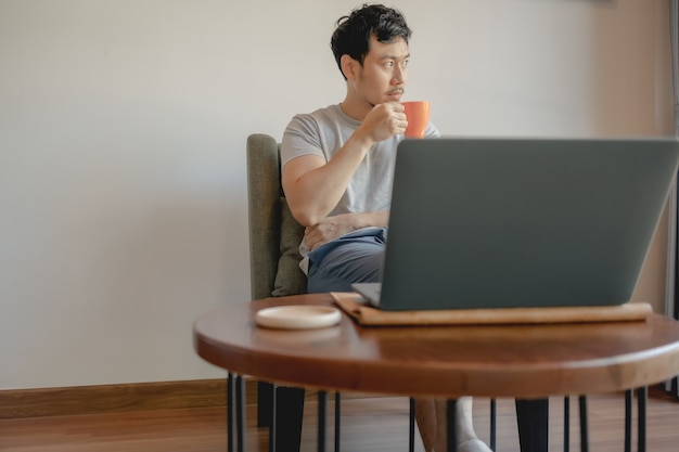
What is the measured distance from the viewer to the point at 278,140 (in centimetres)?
214

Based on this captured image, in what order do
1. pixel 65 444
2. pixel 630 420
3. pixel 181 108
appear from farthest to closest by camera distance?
pixel 181 108 → pixel 65 444 → pixel 630 420

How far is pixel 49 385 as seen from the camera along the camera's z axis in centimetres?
204

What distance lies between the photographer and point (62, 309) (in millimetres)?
2041

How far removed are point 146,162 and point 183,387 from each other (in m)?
0.72

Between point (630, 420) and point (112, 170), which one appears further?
point (112, 170)

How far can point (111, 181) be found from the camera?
206 cm

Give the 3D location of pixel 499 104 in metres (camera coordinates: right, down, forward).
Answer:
(0.56, -0.43, 2.34)

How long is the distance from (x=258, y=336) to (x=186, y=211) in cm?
149

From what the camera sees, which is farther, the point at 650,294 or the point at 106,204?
the point at 650,294

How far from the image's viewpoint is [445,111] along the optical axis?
2.29 meters

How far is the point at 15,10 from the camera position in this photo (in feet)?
6.50

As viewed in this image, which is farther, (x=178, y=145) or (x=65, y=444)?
(x=178, y=145)

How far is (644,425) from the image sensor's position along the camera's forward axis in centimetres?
80

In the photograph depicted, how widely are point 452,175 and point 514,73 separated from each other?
1830 mm

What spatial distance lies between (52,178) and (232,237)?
22.6 inches

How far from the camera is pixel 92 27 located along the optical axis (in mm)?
2029

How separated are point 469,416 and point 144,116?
4.70 feet

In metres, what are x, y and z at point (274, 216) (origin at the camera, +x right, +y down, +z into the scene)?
(-0.18, -0.03, 1.81)

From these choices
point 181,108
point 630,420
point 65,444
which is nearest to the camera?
point 630,420

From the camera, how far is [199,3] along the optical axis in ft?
6.88

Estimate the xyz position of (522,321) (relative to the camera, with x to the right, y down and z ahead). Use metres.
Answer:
(0.21, 0.11, 0.76)

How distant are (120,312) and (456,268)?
1609 mm
